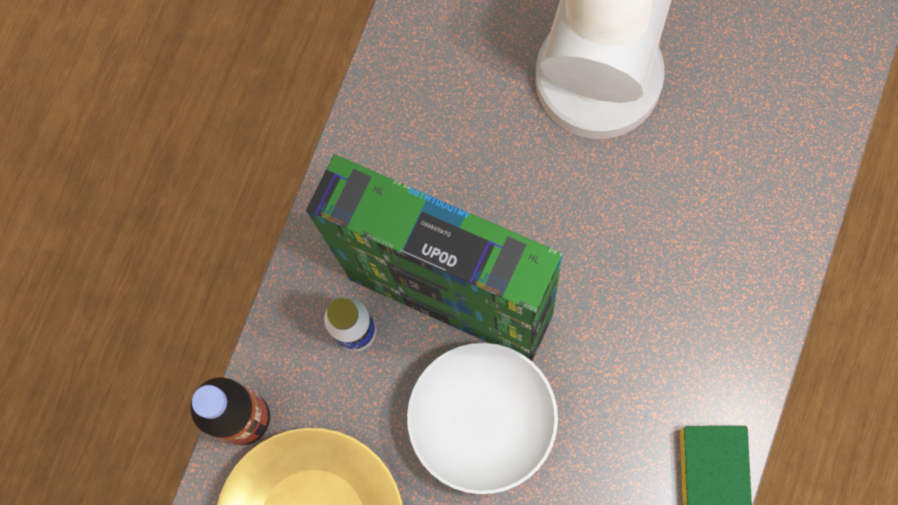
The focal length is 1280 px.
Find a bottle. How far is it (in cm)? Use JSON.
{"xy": [350, 324], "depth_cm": 125.6}
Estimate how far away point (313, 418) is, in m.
1.345
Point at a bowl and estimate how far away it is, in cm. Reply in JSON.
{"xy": [482, 418], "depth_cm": 133.2}
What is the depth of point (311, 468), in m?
1.329
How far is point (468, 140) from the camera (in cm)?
140.5
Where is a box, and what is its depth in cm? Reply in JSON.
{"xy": [437, 257], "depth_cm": 107.3}
